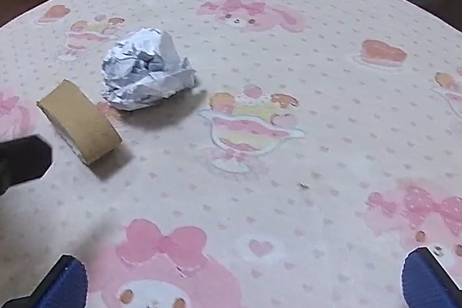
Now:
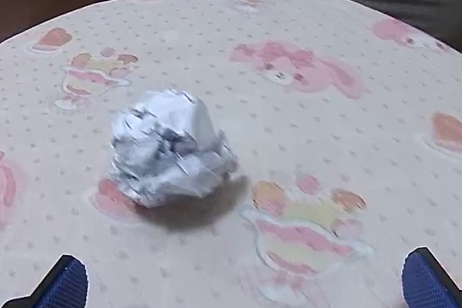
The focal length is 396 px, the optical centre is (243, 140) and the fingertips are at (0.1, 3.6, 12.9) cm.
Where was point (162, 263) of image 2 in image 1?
[140, 152]
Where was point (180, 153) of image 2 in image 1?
[152, 69]
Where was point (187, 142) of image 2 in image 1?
[157, 61]
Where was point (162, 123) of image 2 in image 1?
[138, 47]
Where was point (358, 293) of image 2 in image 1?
[290, 163]
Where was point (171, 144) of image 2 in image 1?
[145, 63]
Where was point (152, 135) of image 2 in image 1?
[130, 55]
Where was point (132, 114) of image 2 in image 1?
[117, 46]
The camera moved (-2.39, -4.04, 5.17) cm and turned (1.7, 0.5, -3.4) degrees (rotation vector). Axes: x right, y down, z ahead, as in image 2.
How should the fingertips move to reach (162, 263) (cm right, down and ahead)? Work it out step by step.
In image 1: (140, 152)
Lens distortion: small
With the camera's turn undone = (140, 152) rotated by (-1.7, -0.5, 3.4) degrees = (135, 158)
Parallax in y = 158 - 263 = -105 px
Pixels from centre = 158 - 140 = 18 px
Depth = (focal length × move down - pixels from centre × move ahead) / parallax = (396 × (-4.04) - 18 × 5.17) / (-105) = (-1599.84 - 93.06) / (-105) = -1692.9 / (-105) = 16.1 cm
Right of the camera ≈ -3.5 cm
Down from the camera ≈ 5.3 cm
Offset = (right, down, depth) - fingertips = (-3.5, 5.3, 16.1) - (0.1, 3.6, 12.9) = (-3.6, 1.7, 3.2) cm
If I closed now, would that point be between the fingertips? no
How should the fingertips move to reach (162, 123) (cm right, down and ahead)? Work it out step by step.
In image 1: (138, 47)
Lens distortion: too large to triangulate
Depth ≈ 15.4 cm
Right of the camera = (x - centre x) × depth / focal length = (162 - 243) × 15.4 / 396 = -3.2 cm
Down from the camera = (y - centre y) × depth / focal length = (123 - 140) × 15.4 / 396 = -0.7 cm
Offset = (right, down, depth) - fingertips = (-3.2, -0.7, 15.4) - (0.1, 3.6, 12.9) = (-3.3, -4.3, 2.5) cm
If I closed now, would that point be between the fingertips? no
